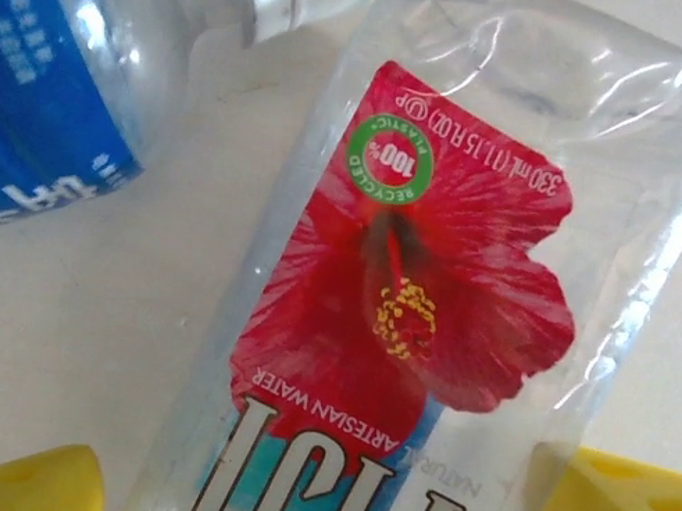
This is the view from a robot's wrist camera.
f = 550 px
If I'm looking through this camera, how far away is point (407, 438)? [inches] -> Roughly 2.9 inches
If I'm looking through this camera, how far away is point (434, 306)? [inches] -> Roughly 3.0 inches
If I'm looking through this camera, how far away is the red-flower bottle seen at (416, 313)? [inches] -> Roughly 2.9 inches
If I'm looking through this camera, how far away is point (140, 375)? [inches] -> Roughly 4.5 inches
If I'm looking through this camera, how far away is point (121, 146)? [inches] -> Roughly 2.6 inches
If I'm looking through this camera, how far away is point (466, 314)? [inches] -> Roughly 3.0 inches
